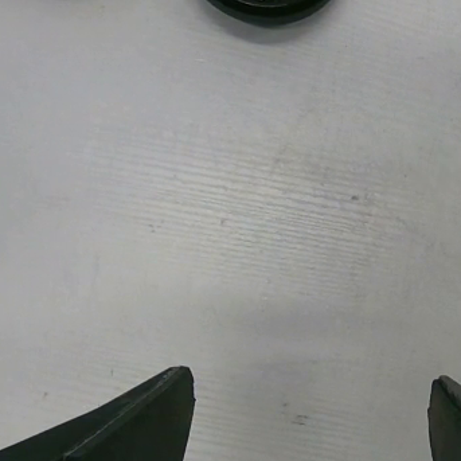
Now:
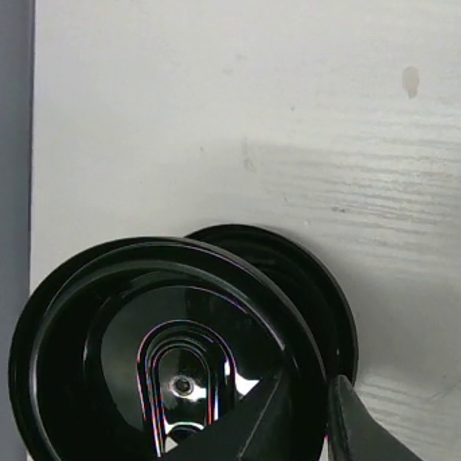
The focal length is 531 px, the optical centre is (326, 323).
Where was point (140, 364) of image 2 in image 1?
out of view
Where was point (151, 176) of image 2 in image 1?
out of view
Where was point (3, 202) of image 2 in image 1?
out of view
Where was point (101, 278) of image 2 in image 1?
out of view
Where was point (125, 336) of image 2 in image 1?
out of view
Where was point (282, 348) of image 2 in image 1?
moved
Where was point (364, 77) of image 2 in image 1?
out of view
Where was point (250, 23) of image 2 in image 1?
out of view
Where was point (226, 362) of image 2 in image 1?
out of view
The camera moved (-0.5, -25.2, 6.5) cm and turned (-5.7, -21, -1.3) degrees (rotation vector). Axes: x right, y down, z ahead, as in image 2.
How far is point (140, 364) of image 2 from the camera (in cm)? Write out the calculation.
Same point in image 1: out of view, so can't triangulate
Depth ≈ 16.6 cm
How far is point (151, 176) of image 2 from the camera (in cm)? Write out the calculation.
Same point in image 1: out of view, so can't triangulate
Depth ≈ 21.5 cm
